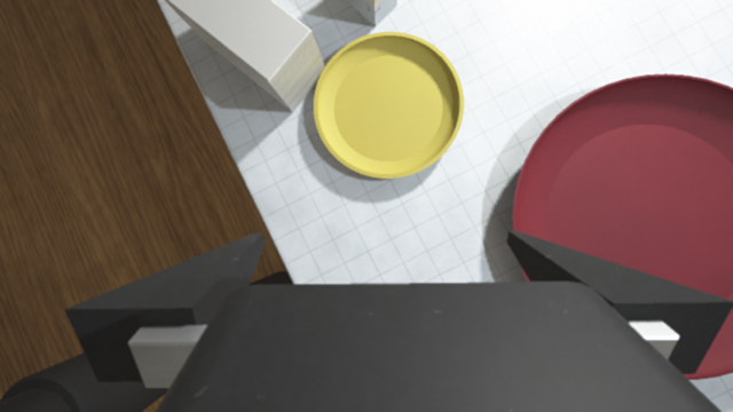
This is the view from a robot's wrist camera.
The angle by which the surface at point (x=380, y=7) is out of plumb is 0°.
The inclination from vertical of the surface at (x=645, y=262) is 90°.
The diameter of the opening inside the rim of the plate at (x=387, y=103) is 12.9 cm.
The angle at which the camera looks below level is 85°.
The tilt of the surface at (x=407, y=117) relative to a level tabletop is 0°.
